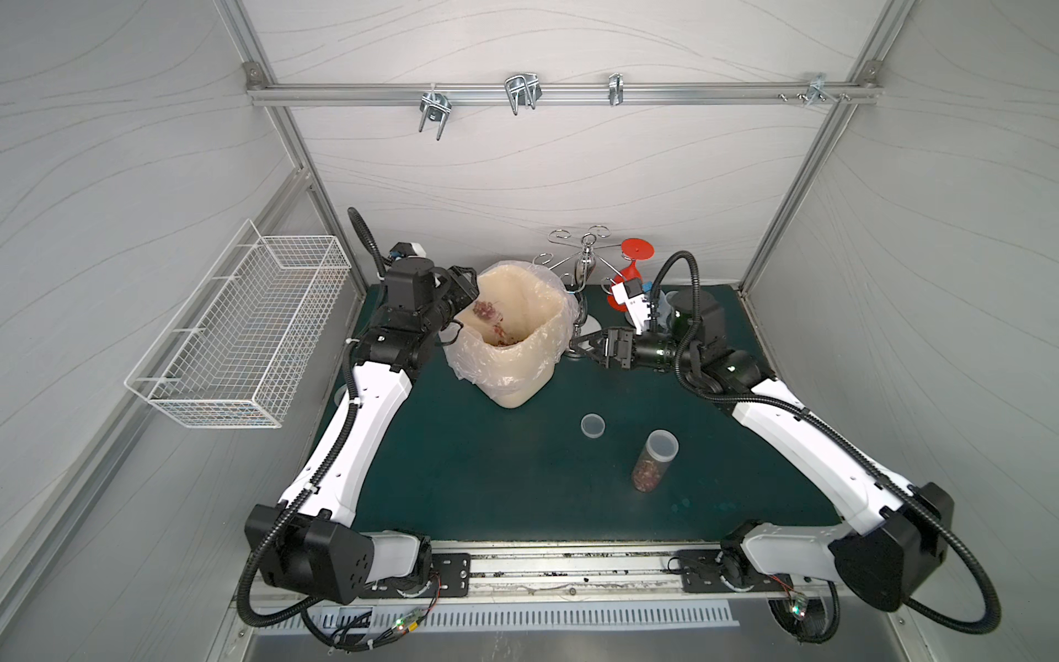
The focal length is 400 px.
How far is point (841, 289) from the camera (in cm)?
88.2
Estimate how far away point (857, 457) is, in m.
0.45
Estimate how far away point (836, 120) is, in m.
0.87
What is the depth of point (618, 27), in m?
0.75
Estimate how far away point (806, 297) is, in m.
0.86
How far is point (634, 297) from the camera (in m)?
0.64
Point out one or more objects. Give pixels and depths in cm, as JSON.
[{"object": "clear plastic jar lid", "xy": [592, 426], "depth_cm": 94.7}, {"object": "jar with flowers right side", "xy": [662, 446], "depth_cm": 74.1}, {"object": "white wire basket", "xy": [239, 350], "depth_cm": 69.9}, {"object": "aluminium top rail", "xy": [513, 95], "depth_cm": 77.7}, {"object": "metal hook right end", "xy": [817, 85], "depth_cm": 78.0}, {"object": "aluminium base rail", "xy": [676, 571], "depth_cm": 75.1}]
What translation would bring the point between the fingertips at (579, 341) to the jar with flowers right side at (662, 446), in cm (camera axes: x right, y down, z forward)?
15.6, 19.3, 4.2
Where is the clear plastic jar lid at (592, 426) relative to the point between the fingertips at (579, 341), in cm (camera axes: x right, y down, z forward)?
5.5, 20.9, 24.8
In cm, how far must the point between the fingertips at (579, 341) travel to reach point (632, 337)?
10.7
